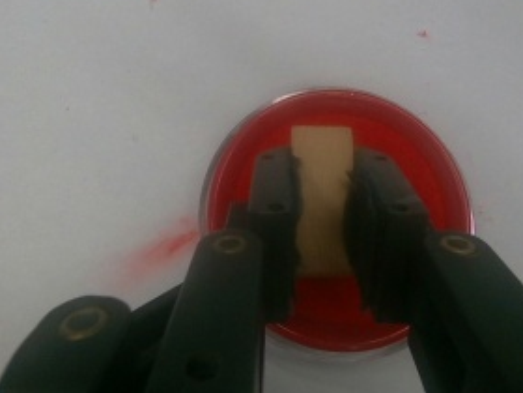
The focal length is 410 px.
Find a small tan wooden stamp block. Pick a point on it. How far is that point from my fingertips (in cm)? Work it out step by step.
Where the fingertips would meet: at (319, 193), depth ~ 11.2 cm
Small tan wooden stamp block: at (322, 191), depth ~ 9.9 cm
Ahead = object depth - fingertip depth = 9.9 - 11.2 = -1.3 cm
Right of the fingertips ~ 0.0 cm
Down from the fingertips ~ -0.1 cm
Distance = sqrt(ahead**2 + right**2 + down**2) = sqrt((-1.3)**2 + 0.0**2 + (-0.1)**2) = 1.3 cm
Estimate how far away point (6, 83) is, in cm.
13.5
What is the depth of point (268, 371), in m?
0.116
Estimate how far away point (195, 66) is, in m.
0.142
